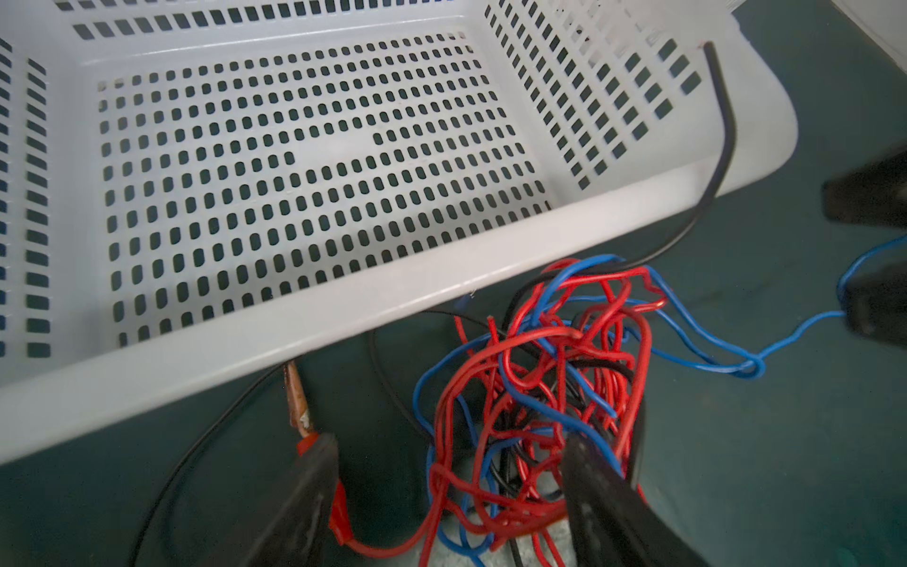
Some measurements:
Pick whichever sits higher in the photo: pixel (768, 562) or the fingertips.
In the photo, the fingertips appear higher than pixel (768, 562).

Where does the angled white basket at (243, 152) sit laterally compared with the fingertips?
Best guess: 4.8 inches to the left.

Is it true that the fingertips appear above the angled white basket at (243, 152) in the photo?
No.

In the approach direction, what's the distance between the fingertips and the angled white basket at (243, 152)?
Approx. 5.8 inches.

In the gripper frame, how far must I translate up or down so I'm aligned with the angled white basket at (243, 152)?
Moving 2.5 inches up aligns it.

